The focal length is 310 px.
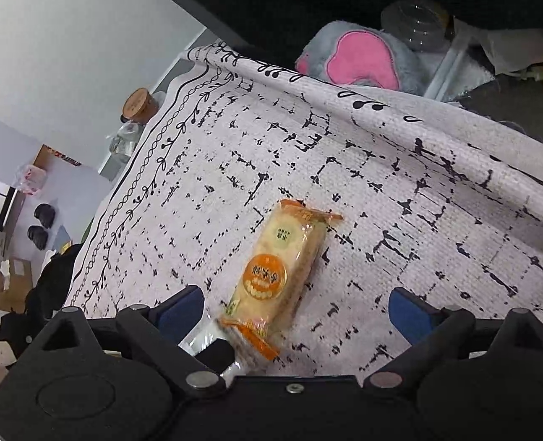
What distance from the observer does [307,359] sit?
20.2 cm

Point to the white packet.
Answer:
(206,340)

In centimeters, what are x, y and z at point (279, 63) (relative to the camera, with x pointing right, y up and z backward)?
(0.5, 12.8, -23.3)

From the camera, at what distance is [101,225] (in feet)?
1.22

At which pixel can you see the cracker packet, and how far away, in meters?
(277,269), 0.197 meters

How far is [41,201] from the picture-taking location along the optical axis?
1788 millimetres

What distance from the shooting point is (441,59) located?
8.38 inches

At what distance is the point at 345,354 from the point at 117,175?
1.36 m

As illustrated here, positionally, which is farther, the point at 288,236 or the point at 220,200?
the point at 220,200

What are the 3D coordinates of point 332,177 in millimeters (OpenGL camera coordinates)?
(43, 30, -218)

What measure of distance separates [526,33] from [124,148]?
3.974 ft

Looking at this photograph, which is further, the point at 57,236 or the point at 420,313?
the point at 57,236

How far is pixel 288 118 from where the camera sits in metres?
0.26

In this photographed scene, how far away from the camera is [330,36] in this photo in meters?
0.20

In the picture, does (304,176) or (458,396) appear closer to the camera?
(458,396)

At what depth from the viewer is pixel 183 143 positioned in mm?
316

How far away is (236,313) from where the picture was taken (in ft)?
0.66

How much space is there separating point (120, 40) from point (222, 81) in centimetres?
101.4

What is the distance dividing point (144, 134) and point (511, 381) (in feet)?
1.41
